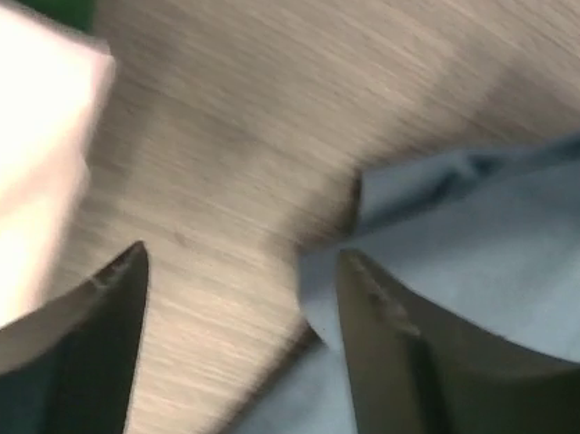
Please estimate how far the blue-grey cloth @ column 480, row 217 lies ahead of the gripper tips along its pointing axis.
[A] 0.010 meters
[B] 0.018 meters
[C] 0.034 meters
[C] 0.034 meters
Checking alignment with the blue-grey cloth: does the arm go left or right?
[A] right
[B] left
[A] right
